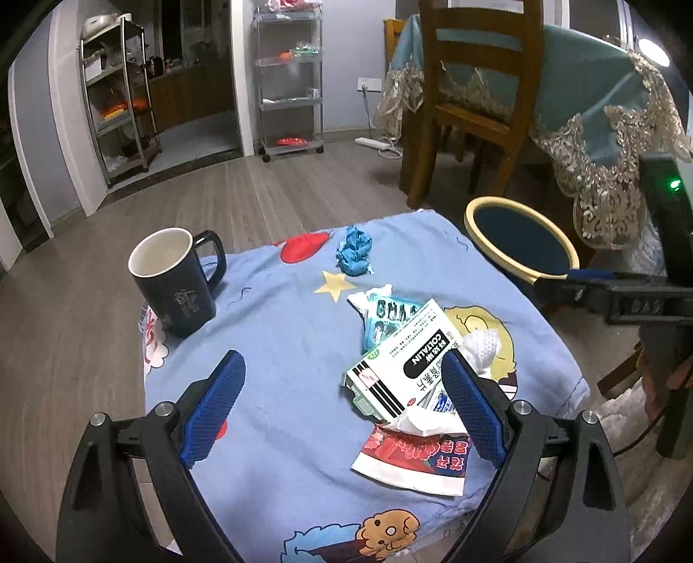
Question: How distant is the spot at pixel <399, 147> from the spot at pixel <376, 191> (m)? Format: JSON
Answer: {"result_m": 0.599}

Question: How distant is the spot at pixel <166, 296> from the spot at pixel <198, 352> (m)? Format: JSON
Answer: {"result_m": 0.081}

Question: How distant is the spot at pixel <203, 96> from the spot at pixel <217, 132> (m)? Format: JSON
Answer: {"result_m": 0.920}

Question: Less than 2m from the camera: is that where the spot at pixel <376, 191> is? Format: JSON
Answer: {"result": true}

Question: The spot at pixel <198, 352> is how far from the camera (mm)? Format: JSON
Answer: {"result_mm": 274}

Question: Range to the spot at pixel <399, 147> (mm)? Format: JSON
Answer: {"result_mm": 1414}

